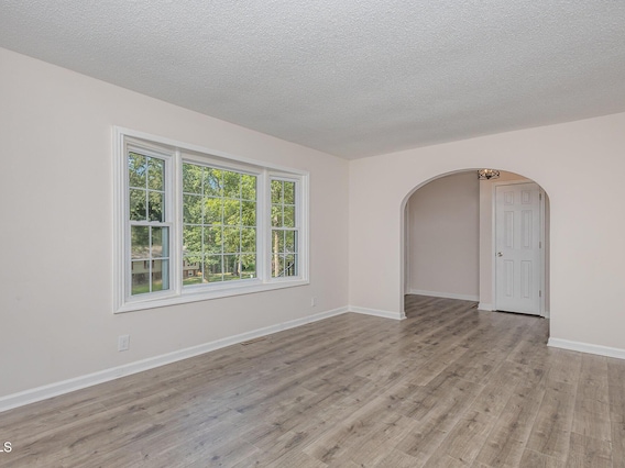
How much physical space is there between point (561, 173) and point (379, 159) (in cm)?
260

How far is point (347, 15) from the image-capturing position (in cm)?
207

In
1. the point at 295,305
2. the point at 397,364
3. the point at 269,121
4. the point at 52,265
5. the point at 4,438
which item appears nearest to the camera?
the point at 4,438

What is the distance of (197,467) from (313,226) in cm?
367

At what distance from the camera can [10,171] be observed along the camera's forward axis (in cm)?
267

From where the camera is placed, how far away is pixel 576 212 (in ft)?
12.5

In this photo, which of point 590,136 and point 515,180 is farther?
point 515,180

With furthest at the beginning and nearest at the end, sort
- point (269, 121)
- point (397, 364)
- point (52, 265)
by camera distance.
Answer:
point (269, 121)
point (397, 364)
point (52, 265)

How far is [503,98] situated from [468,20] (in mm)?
1464

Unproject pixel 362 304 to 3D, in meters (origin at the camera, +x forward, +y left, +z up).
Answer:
(5.81, -0.87, -1.23)

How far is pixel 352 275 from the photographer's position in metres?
5.96

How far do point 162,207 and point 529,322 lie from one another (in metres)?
5.33

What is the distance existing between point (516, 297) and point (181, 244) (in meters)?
5.31

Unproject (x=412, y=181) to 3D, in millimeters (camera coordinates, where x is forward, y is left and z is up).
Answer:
(5237, -1570, 820)

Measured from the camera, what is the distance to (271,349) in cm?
391

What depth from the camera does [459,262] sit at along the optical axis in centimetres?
689

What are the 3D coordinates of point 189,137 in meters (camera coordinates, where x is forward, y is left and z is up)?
(3.75, 1.33, 1.05)

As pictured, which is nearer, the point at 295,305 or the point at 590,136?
the point at 590,136

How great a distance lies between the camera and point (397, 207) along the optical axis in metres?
5.42

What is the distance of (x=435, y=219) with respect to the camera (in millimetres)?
7299

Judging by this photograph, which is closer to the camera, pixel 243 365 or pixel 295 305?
pixel 243 365

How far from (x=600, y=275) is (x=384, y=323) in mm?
2720

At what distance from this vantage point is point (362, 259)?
5.85m
